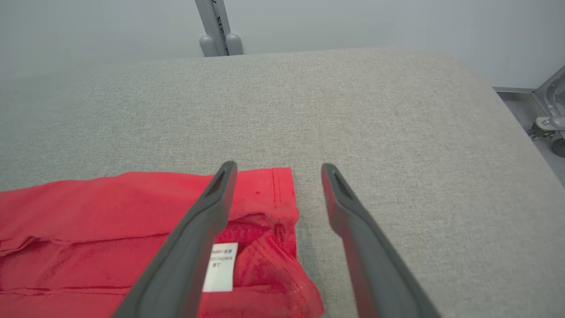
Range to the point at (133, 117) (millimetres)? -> ~253 millimetres
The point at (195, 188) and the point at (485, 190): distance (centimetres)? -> ~26.0 centimetres
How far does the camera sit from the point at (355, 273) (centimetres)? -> ~6.8 centimetres
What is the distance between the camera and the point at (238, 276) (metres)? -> ~0.140 metres
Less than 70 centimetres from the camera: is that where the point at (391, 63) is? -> Yes
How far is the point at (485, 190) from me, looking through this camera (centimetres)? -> ~19.5 centimetres
